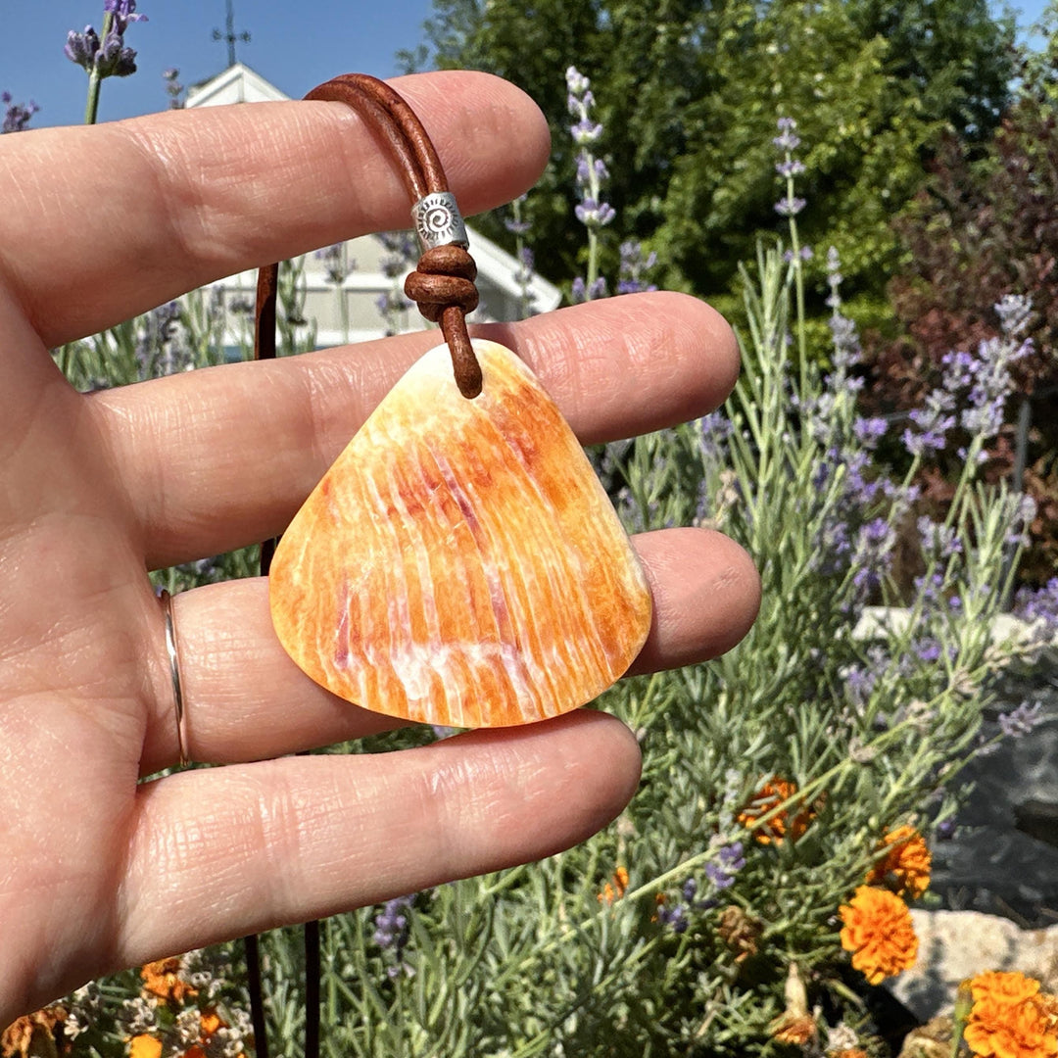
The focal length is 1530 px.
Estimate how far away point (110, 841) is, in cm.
18.1
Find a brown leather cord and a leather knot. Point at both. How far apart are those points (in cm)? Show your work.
Brown leather cord: pixel (435, 264), depth ≈ 18.5 cm
Leather knot: pixel (444, 282), depth ≈ 18.5 cm
Offset across the image ≈ 0.2 cm
Depth offset = 18.5 - 18.5 = 0.0 cm
Total distance = sqrt(offset across the image^2 + depth offset^2) = sqrt(0.2^2 + 0.0^2) = 0.2 cm
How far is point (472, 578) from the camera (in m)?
0.186
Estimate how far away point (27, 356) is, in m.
0.188
